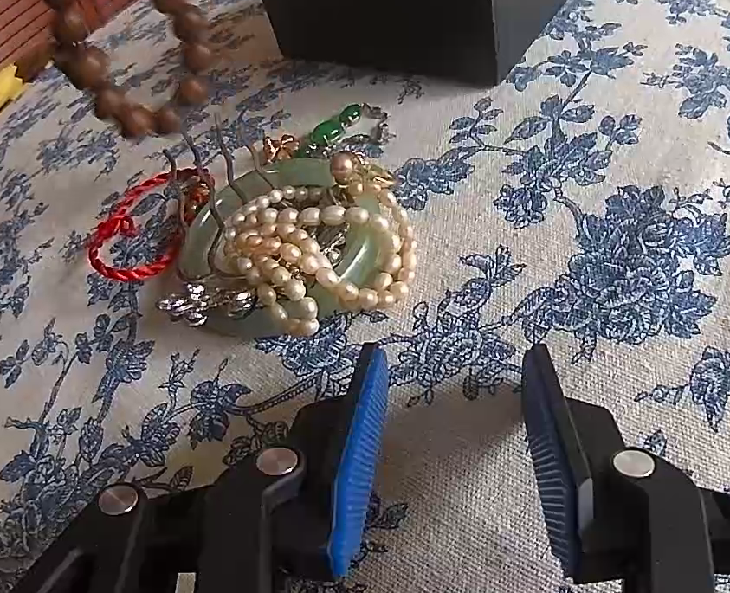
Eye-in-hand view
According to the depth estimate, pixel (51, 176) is twenty-six centimetres from the camera.
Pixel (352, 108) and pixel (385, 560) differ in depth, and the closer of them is pixel (385, 560).
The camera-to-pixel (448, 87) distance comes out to twenty-one centimetres.
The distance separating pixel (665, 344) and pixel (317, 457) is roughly nine centimetres.
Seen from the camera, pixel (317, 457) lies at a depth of nine centimetres.
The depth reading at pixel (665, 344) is twelve centimetres.
